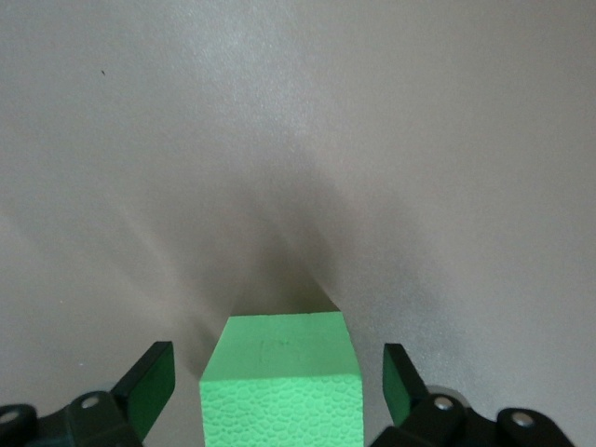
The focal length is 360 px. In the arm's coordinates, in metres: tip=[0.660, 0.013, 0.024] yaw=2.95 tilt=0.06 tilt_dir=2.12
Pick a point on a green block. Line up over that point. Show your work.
Green block: at (280, 384)
Going straight down, the gripper lands at: (278, 363)
Offset right in the image ≈ 0.002 m
Offset up in the image ≈ 0.010 m (as if seen from straight overhead; perspective puts the point's pixel below the landing spot)
Image right, in the arm's axes = (cos(yaw), sin(yaw)) = (cos(2.95), sin(2.95)) = (-0.982, 0.190)
Image up, in the arm's axes = (-sin(yaw), cos(yaw)) = (-0.190, -0.982)
Move = offset right * image right + offset up * image up = 0.002 * (-0.982, 0.190) + 0.010 * (-0.190, -0.982) = (-0.004, -0.009) m
Target = tip + move = (0.660, 0.013) + (-0.004, -0.009) = (0.656, 0.004) m
Length of the move = sqrt((-0.004)^2 + (-0.009)^2) = 0.010 m
Already lined up (within 0.02 m)? 0.010 < 0.02, so yes
